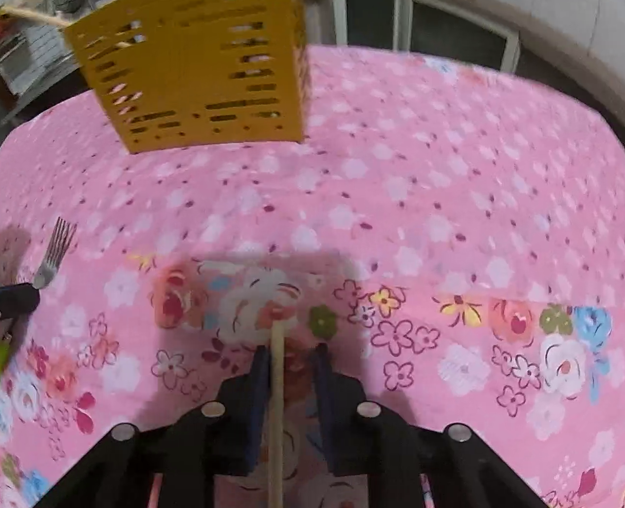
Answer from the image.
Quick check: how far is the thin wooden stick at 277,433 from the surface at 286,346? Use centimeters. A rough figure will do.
They're about 4 cm apart.
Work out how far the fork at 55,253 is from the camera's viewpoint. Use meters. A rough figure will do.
I'd say 0.16 m.
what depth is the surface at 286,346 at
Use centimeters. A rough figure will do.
About 12 cm from the camera.
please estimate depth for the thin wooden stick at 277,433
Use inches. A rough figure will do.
4 in, roughly.
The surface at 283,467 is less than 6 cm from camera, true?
No.
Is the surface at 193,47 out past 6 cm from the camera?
Yes.
